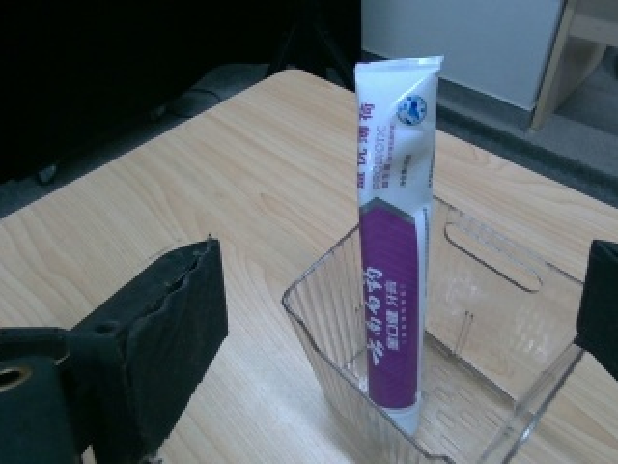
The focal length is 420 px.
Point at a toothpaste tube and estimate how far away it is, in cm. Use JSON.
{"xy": [396, 82], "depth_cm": 17.8}
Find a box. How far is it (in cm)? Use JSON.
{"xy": [501, 352], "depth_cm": 23.7}
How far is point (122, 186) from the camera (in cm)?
39.5
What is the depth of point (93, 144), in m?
1.343
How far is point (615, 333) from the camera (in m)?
0.082
